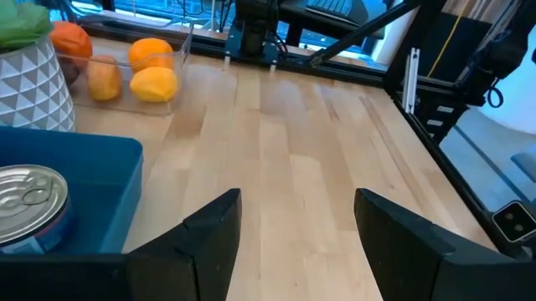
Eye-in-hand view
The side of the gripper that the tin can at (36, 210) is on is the left.
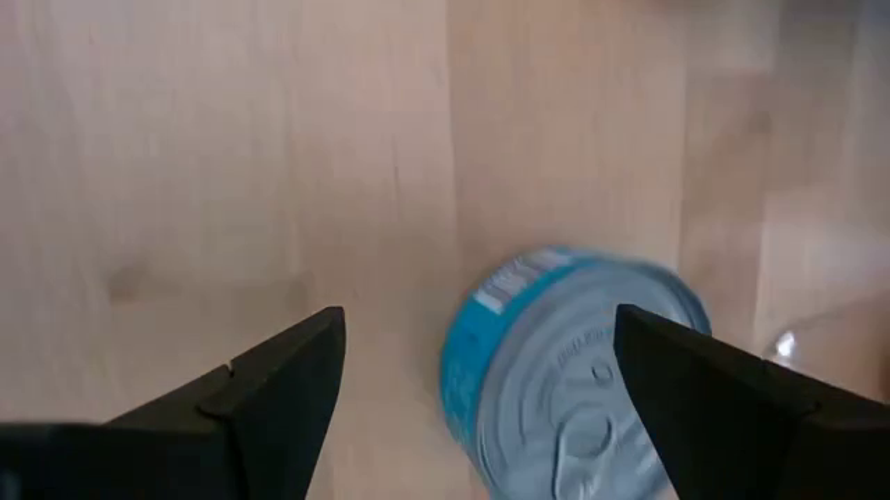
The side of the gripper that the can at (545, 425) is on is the right.
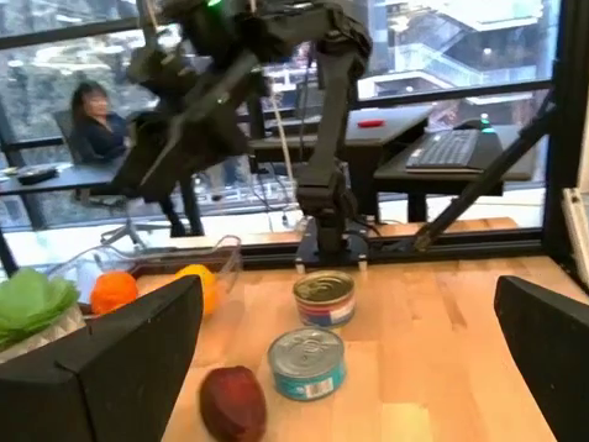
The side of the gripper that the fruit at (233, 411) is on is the left.
